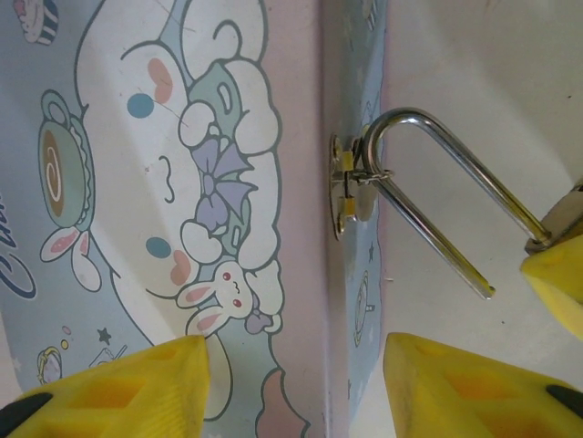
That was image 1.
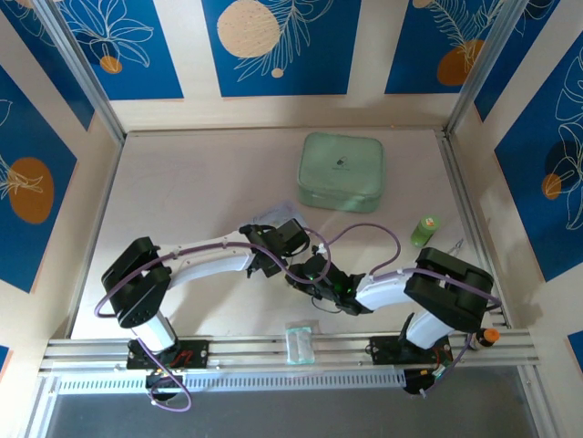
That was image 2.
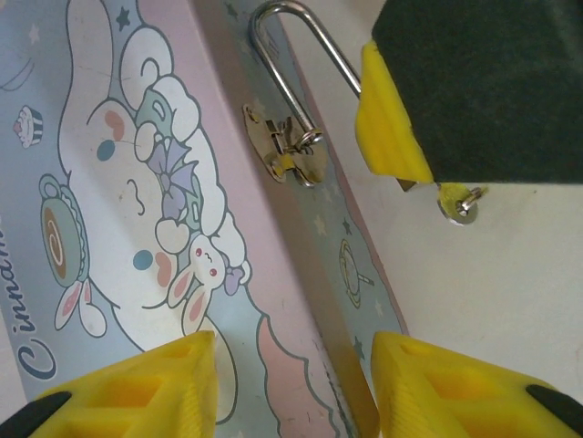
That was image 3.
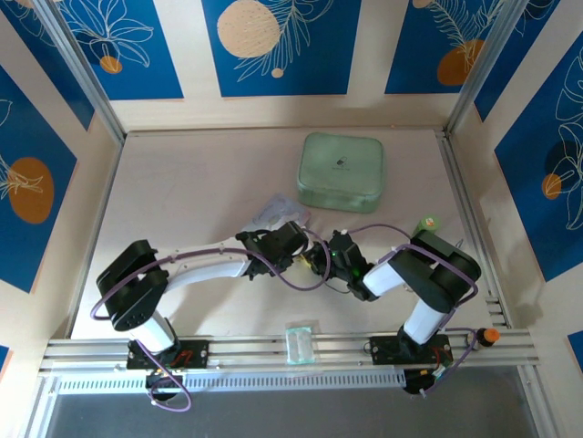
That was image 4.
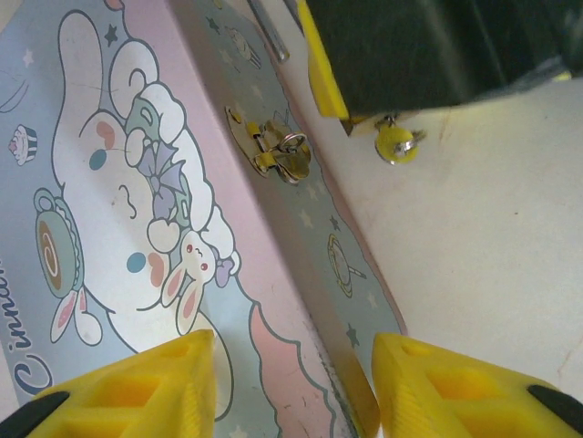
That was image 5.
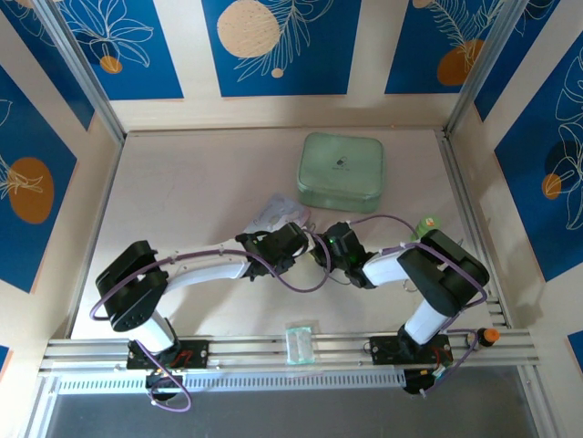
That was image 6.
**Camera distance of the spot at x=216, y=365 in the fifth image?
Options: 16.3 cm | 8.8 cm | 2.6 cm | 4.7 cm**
8.8 cm

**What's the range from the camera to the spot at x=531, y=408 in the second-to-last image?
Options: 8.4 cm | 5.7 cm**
5.7 cm

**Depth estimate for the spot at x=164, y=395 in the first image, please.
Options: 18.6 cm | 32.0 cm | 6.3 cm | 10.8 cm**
6.3 cm

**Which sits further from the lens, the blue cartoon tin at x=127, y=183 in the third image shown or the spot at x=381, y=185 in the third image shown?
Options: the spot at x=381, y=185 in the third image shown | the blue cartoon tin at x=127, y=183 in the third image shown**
the spot at x=381, y=185 in the third image shown

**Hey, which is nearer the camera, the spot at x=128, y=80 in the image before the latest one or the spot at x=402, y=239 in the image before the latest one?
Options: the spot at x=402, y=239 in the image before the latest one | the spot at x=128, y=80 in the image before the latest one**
the spot at x=128, y=80 in the image before the latest one

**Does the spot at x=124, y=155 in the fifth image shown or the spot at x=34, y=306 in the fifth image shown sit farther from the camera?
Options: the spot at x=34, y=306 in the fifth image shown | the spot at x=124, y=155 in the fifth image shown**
the spot at x=34, y=306 in the fifth image shown

